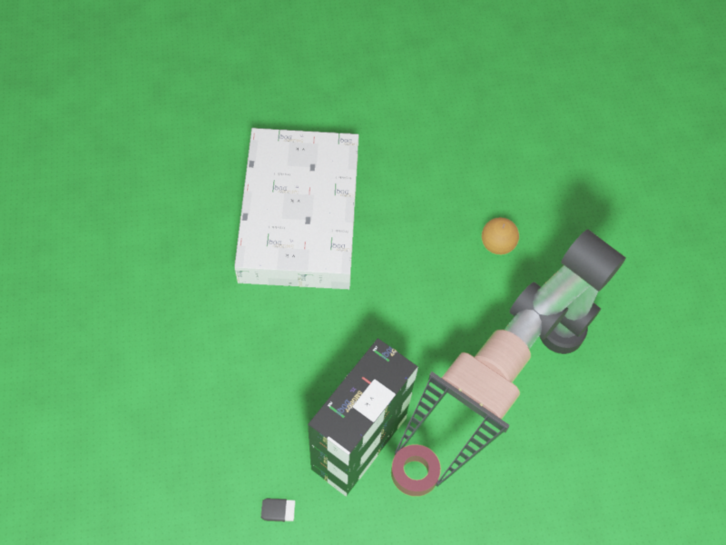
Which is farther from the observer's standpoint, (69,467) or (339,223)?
(339,223)

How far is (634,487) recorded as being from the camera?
1.41 meters

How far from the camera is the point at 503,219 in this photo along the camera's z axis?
1552 mm

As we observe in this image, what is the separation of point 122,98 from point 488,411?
920 mm

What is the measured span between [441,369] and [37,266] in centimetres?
68.7

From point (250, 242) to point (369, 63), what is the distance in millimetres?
471

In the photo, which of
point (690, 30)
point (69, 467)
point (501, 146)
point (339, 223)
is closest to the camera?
point (69, 467)

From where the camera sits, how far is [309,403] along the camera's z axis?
1.45m

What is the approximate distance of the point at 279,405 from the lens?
4.747 feet

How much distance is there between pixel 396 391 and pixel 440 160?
22.51 inches

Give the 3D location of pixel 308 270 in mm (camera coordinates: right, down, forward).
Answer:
(-88, -4, 1492)

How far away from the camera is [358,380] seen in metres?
1.23

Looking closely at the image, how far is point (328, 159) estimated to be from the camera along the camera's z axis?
1589 mm

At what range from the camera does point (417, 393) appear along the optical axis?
146.3cm

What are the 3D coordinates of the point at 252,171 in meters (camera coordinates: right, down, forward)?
(-0.187, -0.171, 1.574)

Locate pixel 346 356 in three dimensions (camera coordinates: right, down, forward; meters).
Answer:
(-0.027, 0.134, 1.488)

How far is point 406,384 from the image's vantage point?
1250 millimetres

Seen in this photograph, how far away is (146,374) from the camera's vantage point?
1.46 m

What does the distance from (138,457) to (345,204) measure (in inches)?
20.46

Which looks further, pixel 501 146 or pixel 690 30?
pixel 690 30

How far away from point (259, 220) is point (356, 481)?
45.3cm

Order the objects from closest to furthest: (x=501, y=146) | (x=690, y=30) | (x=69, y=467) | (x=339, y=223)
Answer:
(x=69, y=467)
(x=339, y=223)
(x=501, y=146)
(x=690, y=30)
